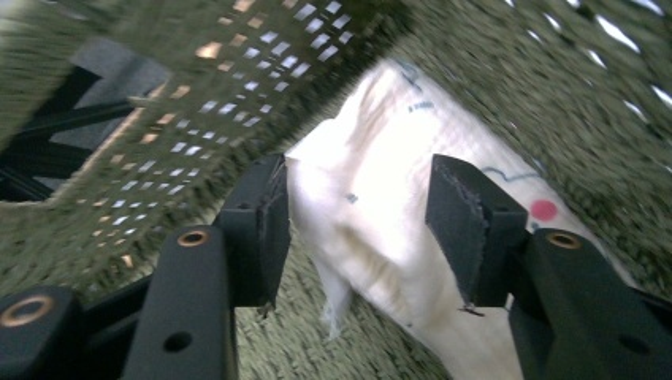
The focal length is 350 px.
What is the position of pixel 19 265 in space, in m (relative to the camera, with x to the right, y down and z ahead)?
(-0.147, 0.035, 0.159)

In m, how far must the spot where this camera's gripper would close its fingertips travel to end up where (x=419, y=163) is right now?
0.03

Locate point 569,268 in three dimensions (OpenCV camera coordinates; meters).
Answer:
(0.042, 0.014, 0.062)

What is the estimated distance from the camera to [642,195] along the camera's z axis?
3.91 inches

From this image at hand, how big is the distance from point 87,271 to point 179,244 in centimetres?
17.7

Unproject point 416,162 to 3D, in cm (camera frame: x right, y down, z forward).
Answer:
(3.1, -1.1, 13.2)

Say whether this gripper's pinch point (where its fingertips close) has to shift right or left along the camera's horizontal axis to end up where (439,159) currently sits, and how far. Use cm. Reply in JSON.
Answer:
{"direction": "right", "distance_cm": 2.1}

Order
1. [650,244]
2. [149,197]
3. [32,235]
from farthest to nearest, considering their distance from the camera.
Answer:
[149,197] → [32,235] → [650,244]

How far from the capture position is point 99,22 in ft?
0.30

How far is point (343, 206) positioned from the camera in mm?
132

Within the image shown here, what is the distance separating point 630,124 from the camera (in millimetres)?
83

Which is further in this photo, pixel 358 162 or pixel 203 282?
pixel 358 162

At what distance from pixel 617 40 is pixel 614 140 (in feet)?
0.11

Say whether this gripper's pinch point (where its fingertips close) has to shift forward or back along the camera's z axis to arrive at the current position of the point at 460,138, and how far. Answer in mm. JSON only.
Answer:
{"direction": "forward", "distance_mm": 28}

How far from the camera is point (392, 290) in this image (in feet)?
0.41

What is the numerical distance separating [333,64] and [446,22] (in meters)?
0.06

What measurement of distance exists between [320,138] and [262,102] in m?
0.04

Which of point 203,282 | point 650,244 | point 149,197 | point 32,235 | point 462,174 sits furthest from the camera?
point 149,197

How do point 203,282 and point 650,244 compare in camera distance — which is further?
point 650,244

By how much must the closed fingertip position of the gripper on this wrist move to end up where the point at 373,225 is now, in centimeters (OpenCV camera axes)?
(0.4, 1.1, 1.7)

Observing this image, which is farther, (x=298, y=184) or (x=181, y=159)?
(x=181, y=159)

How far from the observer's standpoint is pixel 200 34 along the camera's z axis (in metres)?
0.11

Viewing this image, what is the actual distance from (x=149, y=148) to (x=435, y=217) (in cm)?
11.9

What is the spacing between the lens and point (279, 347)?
0.557ft

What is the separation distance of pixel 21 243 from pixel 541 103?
0.694ft

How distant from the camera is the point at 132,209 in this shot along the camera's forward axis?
0.576 feet

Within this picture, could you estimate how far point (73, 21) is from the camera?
8.8cm
